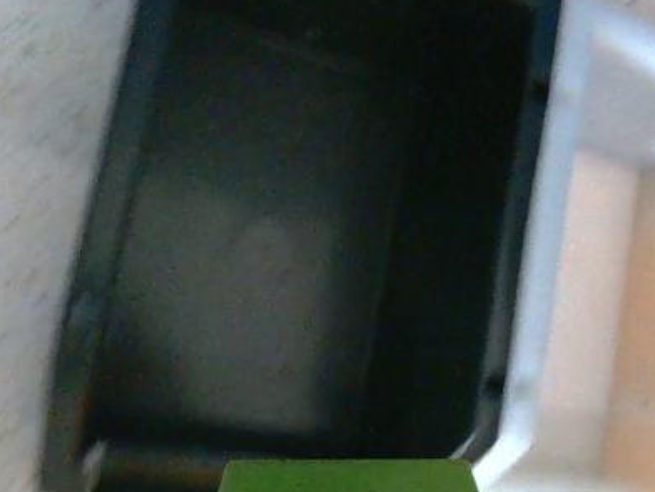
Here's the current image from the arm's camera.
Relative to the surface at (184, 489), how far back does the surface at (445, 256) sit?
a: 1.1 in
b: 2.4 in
a
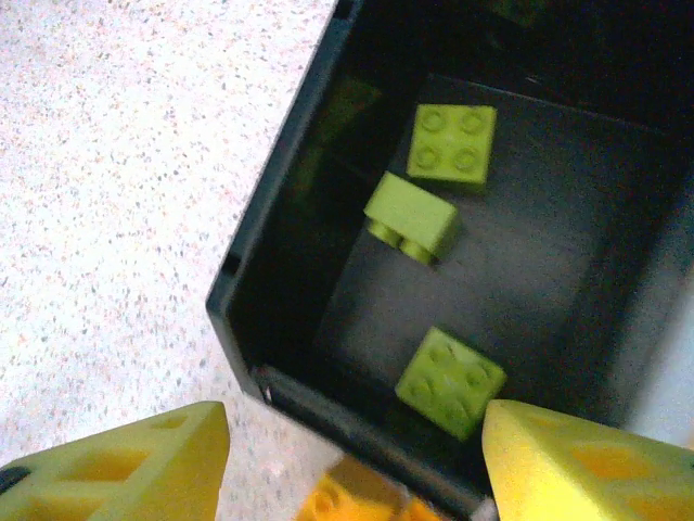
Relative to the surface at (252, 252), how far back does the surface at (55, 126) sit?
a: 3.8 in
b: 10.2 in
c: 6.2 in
c
